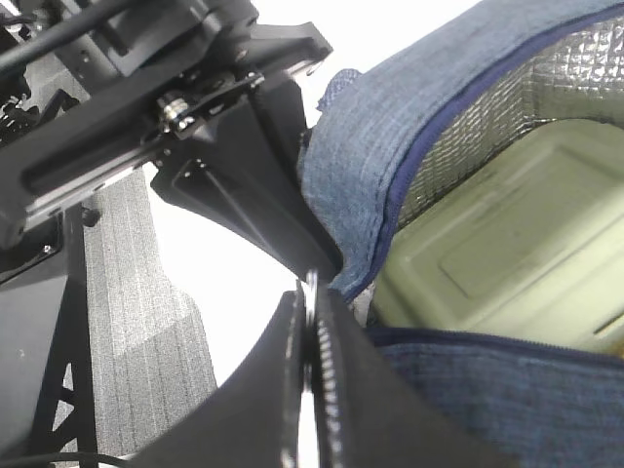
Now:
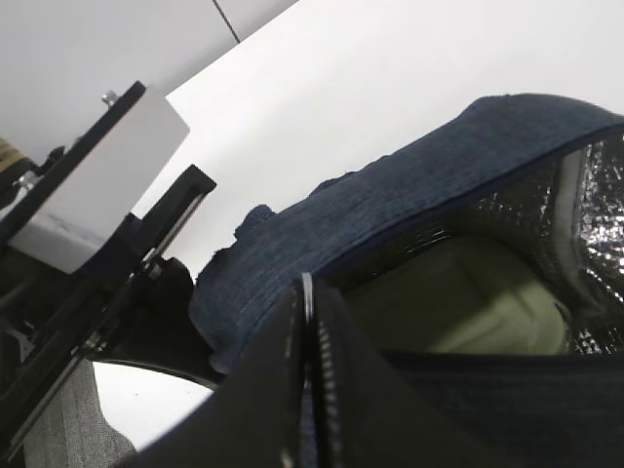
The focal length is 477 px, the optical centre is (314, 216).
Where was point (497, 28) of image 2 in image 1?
out of view
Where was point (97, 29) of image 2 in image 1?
out of view
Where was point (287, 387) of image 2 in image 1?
on the gripper
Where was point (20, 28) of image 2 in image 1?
out of view
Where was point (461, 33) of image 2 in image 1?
out of view
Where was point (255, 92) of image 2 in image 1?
out of view
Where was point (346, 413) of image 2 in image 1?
on the gripper
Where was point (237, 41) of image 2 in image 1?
out of view
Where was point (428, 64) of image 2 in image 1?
out of view
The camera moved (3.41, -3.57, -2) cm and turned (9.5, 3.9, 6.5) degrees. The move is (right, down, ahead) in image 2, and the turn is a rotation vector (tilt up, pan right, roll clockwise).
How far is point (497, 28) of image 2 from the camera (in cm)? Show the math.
Match in image 1: out of view, so can't triangulate
Depth ~ 49.5 cm
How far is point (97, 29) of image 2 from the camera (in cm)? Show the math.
Match in image 1: out of view, so can't triangulate
Depth ~ 61.9 cm
